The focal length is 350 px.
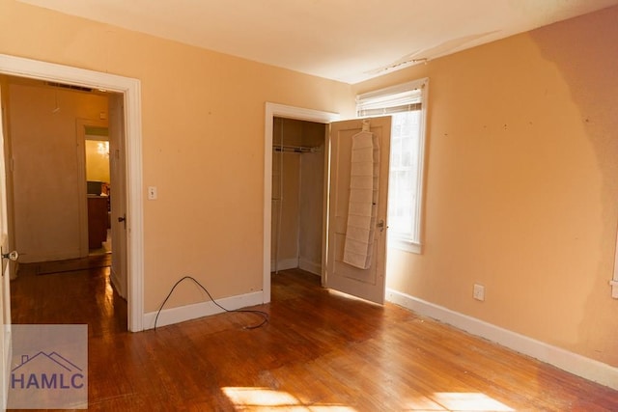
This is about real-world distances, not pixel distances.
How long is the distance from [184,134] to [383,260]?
7.57ft

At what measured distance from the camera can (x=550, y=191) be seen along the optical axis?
8.70 ft

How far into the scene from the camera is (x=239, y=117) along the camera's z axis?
3512mm

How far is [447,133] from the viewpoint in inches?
131

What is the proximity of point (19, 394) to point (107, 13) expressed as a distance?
104 inches

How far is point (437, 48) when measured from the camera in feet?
10.3

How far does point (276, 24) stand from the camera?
2717mm

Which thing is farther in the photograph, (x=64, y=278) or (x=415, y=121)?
(x=64, y=278)

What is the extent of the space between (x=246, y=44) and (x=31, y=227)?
15.0 feet

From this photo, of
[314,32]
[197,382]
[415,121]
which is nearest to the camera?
[197,382]

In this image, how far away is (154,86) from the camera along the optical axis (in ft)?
9.89

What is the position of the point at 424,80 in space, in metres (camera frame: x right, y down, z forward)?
(1.13, -1.23, 3.46)

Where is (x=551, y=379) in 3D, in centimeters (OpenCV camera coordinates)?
(169, 121, 245)

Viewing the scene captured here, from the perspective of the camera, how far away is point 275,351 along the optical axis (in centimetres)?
279

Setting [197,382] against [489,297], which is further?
[489,297]

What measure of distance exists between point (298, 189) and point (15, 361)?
3.59 meters

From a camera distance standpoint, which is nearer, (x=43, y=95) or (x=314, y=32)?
(x=314, y=32)

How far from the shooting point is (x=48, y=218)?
5.44m

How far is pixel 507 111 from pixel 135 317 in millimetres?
3584

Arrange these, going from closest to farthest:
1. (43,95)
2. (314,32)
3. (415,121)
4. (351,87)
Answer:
1. (314,32)
2. (415,121)
3. (351,87)
4. (43,95)

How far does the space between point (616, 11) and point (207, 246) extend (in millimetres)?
3612

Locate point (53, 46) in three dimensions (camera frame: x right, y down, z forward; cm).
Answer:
(-185, -116, 256)

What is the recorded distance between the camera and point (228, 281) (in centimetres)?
359
